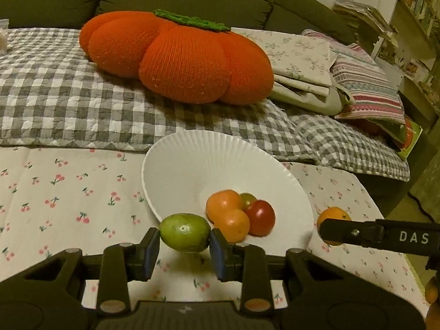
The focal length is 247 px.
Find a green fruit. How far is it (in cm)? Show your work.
Pixel: (185, 233)
Endpoints: (182, 252), (186, 213)
Span in pixels = √((186 − 182)² + (252 − 213)²) = 39 px
Real span ≈ 2.4 cm
Distance = focal length × real span / span in pixels = 247 × 2.4 / 39 = 15.2 cm
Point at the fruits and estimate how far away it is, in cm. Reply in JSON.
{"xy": [239, 214], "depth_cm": 22.9}
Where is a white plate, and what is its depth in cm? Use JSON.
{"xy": [221, 158], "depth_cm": 33.9}
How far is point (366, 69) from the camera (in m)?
0.556
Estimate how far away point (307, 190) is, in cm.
37.8
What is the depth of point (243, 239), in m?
0.235
